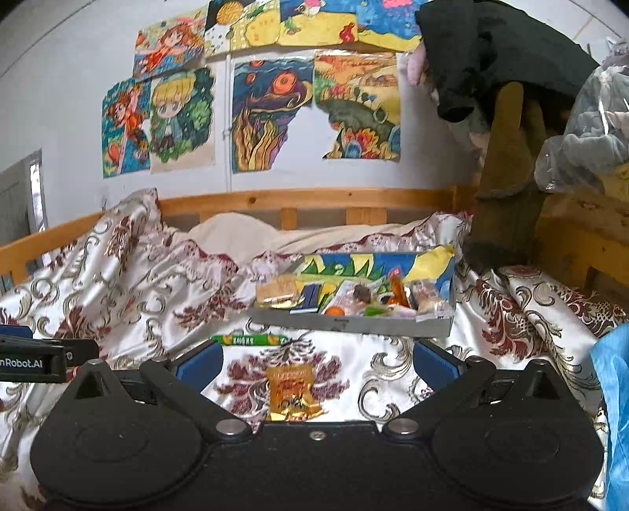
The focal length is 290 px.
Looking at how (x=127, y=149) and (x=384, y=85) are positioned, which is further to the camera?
(x=127, y=149)

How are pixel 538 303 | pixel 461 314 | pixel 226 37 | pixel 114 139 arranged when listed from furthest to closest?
pixel 114 139 → pixel 226 37 → pixel 461 314 → pixel 538 303

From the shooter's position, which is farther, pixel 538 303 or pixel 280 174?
pixel 280 174

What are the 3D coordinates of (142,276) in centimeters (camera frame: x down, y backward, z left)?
(1.1, -60.7, 41.5)

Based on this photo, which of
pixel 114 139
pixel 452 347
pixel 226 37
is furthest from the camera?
pixel 114 139

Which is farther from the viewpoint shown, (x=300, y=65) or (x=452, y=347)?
(x=300, y=65)

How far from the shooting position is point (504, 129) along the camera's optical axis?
387 mm

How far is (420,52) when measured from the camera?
531mm

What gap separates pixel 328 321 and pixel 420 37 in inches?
36.03

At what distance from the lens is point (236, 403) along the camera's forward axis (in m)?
0.323

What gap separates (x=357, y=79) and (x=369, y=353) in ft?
2.582

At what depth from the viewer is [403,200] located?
81.1 cm

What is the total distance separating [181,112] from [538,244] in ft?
3.478

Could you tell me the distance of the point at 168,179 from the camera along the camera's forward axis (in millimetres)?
872

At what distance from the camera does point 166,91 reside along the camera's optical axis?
2.527 feet

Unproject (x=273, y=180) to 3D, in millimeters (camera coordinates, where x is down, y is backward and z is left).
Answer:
(-279, -871, 137)

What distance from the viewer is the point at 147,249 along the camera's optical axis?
2.213ft

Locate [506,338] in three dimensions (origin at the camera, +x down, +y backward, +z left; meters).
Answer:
(0.099, -0.363, -0.277)

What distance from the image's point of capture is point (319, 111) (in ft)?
2.608

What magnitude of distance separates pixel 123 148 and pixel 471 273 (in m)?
1.146

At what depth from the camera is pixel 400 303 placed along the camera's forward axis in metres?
0.461

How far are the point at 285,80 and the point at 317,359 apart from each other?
0.804m

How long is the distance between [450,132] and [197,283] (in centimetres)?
84.9
